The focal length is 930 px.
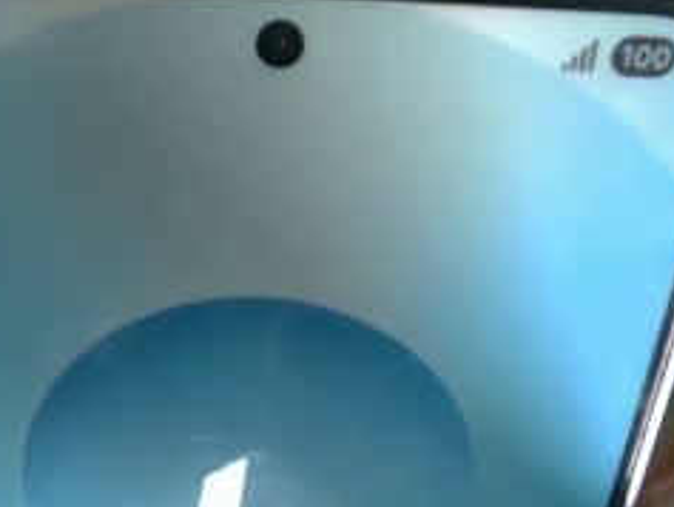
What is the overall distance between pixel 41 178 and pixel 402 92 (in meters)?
0.028

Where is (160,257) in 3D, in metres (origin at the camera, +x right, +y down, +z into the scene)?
(-0.014, 0.000, 0.073)

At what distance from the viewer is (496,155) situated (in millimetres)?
72

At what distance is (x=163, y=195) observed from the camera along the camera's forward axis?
0.071m

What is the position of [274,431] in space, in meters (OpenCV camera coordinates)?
(-0.006, 0.016, 0.081)

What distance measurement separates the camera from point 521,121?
71 mm

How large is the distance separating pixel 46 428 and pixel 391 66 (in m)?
0.042

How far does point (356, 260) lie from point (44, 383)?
0.029m

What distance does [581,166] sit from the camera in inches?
2.89

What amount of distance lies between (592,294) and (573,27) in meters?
0.022

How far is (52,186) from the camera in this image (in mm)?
70

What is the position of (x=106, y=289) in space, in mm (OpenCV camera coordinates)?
(-19, 3, 74)

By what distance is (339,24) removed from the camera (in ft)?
0.221

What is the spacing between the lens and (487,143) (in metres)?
0.072

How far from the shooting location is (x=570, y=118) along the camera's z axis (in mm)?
72

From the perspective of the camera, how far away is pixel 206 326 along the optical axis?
7.6 centimetres

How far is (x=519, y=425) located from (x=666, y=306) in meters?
0.016
